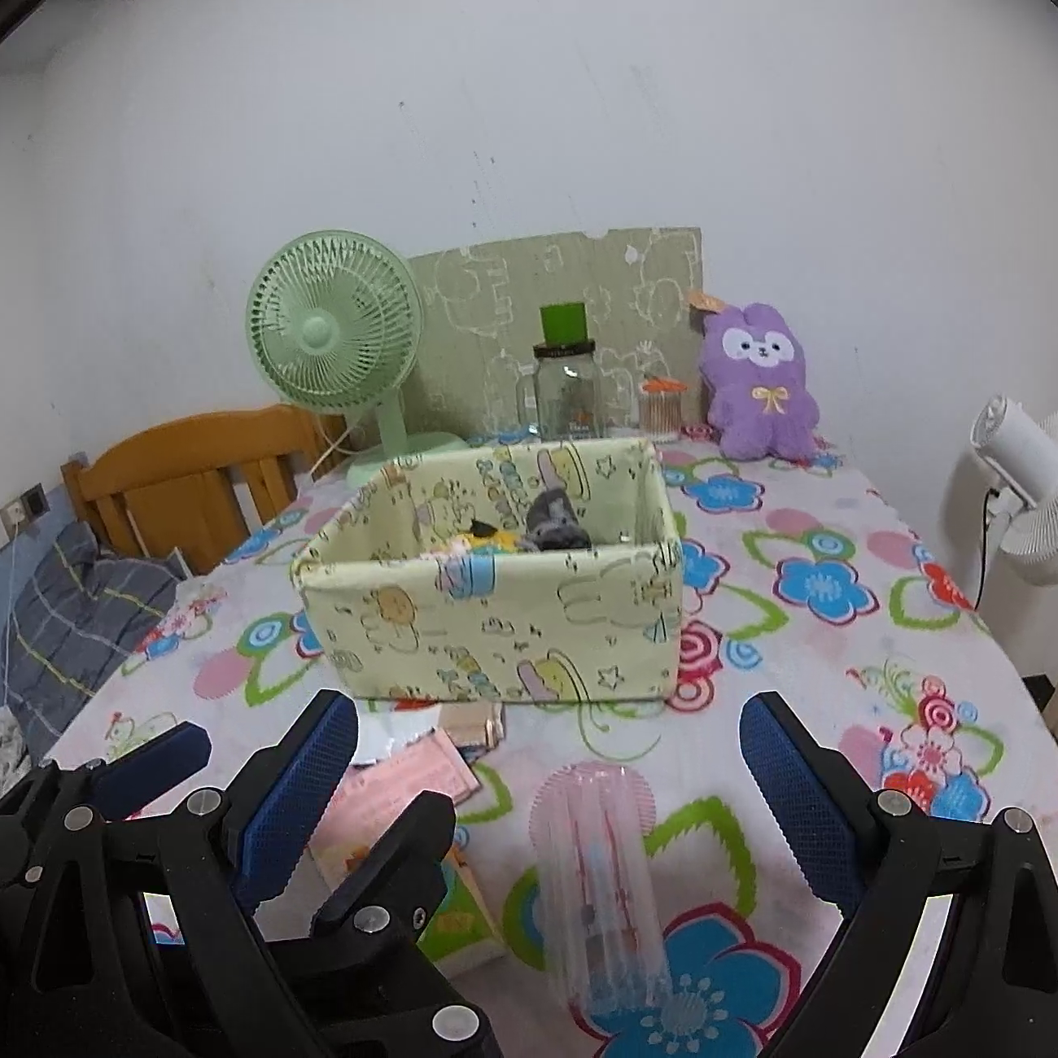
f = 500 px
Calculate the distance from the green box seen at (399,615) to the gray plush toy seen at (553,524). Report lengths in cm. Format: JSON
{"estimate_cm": 11.9}
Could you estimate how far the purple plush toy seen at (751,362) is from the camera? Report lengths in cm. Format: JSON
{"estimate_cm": 51.6}
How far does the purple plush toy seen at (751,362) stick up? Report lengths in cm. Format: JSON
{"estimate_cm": 14.9}
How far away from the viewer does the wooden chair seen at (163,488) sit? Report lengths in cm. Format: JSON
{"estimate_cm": 83.2}
